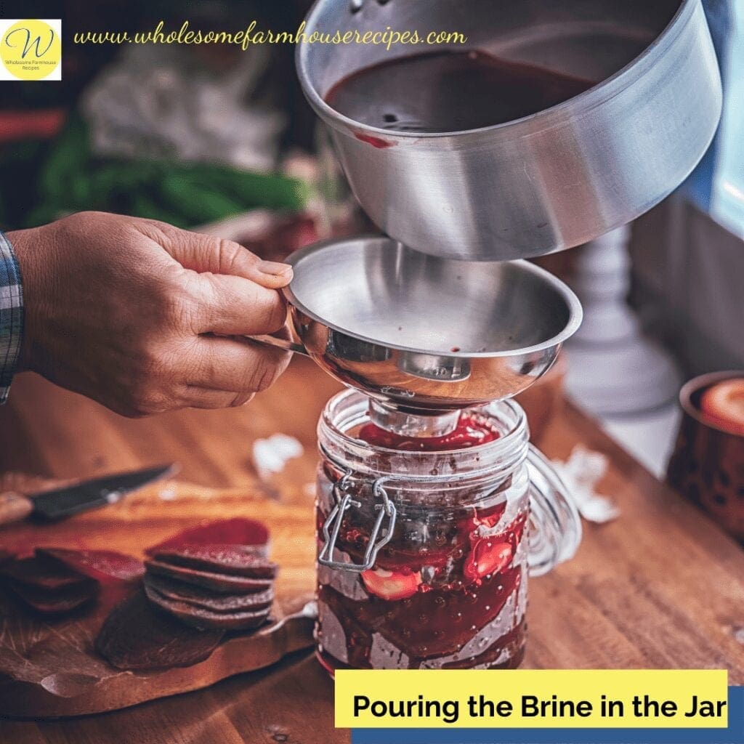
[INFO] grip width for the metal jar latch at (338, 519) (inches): 1.1
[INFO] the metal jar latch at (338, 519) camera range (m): 0.669
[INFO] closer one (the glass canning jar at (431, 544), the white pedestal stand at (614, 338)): glass canning jar
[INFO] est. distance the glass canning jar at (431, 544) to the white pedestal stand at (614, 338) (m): 0.500
